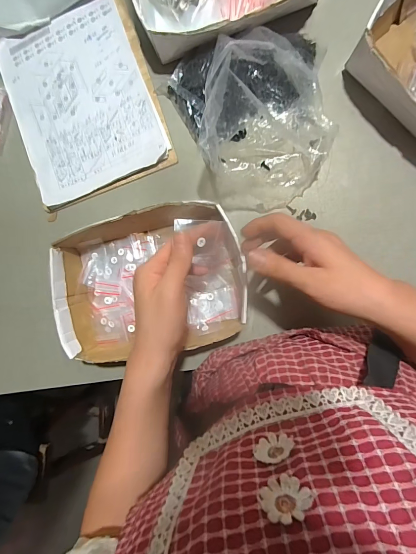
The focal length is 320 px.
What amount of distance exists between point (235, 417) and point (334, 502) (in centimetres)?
9.0

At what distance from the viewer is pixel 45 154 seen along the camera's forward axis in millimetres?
462

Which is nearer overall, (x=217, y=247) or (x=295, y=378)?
(x=295, y=378)

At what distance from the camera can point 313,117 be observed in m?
0.400

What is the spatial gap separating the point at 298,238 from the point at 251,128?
0.708ft

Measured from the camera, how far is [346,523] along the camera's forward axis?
16.9cm

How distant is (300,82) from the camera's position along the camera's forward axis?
0.379m

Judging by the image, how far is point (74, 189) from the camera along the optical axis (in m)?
0.462

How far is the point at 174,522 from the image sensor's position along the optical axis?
20.5cm

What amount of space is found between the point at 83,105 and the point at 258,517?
519 mm

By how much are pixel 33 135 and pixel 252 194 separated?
1.138 feet

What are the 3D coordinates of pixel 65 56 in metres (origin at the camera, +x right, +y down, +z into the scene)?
(-0.217, -0.338, 0.450)

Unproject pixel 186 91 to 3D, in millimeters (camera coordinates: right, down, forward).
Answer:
(-30, -257, 416)

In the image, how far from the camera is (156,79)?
0.448 metres

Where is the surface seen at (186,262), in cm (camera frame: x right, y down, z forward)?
(-2.1, -1.5, 30.3)

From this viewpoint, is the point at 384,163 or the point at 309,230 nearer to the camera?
the point at 309,230

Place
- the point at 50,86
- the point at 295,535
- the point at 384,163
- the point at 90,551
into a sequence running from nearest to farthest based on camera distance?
1. the point at 295,535
2. the point at 90,551
3. the point at 384,163
4. the point at 50,86

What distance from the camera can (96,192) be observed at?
460 mm

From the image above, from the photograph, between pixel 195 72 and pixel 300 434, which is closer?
pixel 300 434

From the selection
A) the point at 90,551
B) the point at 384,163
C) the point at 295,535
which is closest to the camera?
the point at 295,535

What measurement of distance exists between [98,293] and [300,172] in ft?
1.088

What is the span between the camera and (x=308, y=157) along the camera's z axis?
41.9 cm

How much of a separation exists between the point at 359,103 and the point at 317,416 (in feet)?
1.312
